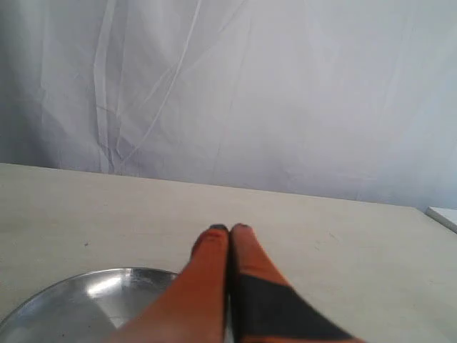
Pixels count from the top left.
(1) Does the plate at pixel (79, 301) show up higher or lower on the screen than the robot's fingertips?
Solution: lower
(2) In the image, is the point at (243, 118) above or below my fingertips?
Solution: above
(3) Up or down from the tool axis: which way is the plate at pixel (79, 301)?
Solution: down
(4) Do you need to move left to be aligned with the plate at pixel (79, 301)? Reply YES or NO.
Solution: YES
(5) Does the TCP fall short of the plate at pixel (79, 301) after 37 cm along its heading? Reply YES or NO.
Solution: NO
